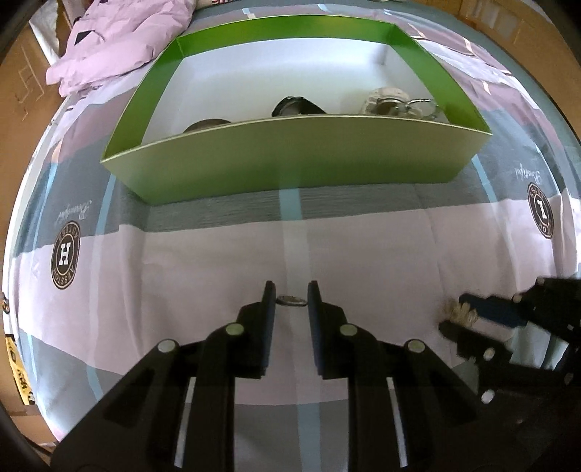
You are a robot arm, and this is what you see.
What distance separates the spot at (202, 306) from the camera?
(A) 2 inches
(B) 5 inches
(C) 3 inches
Answer:
B
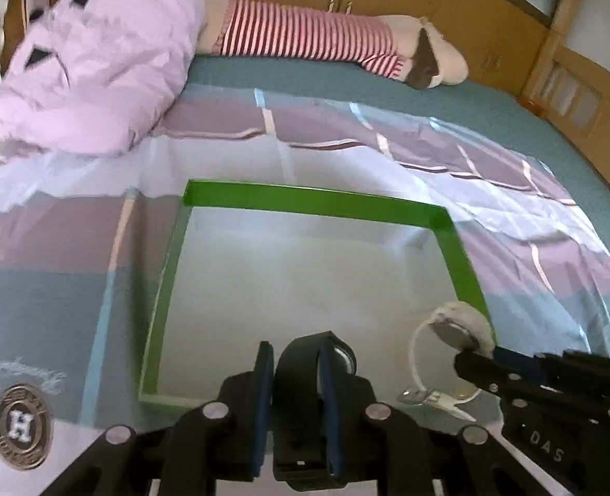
What distance separates the spot at (203, 307) from the camera?
(A) 11 inches
(B) 16 inches
(C) 37 inches
(D) 25 inches
Answer:
A
